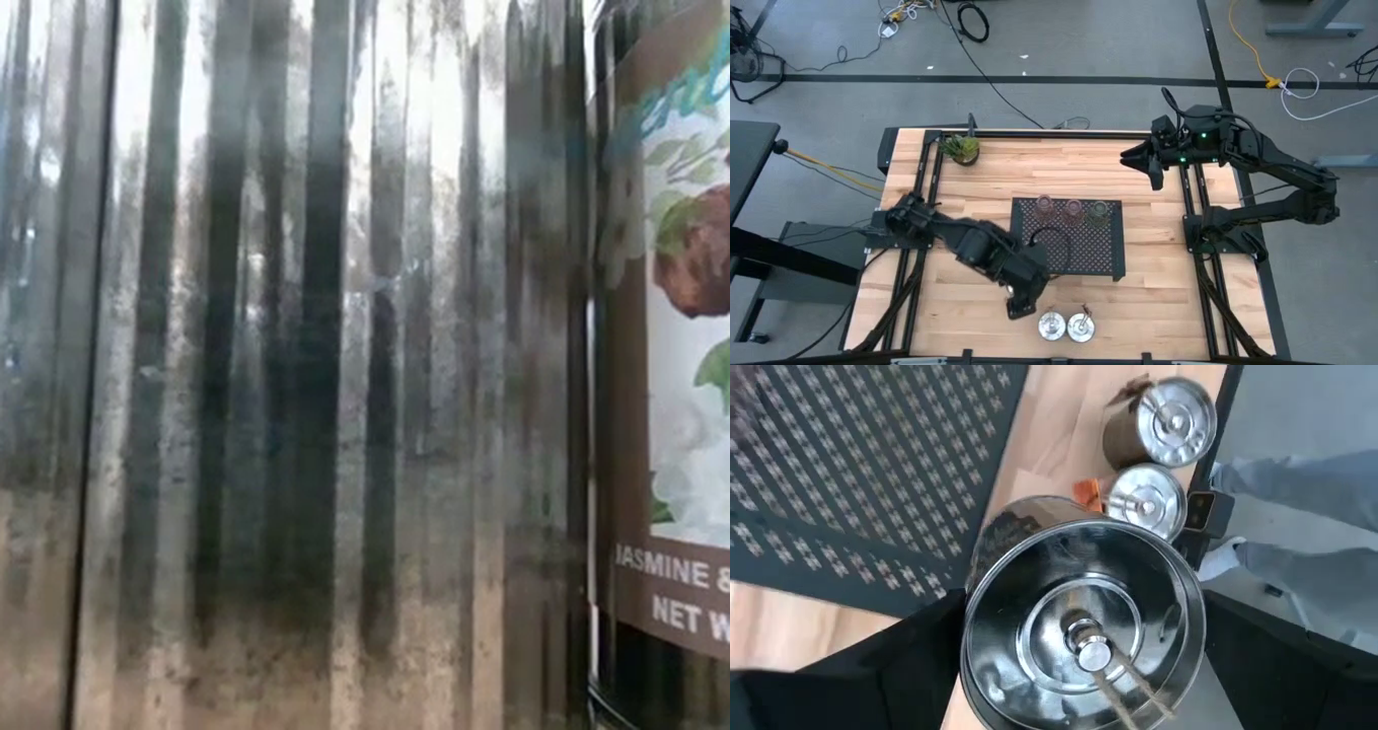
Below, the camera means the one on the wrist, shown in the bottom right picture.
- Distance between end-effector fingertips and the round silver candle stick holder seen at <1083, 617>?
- The fingertips are 0.011 m from the round silver candle stick holder seen at <1083, 617>.
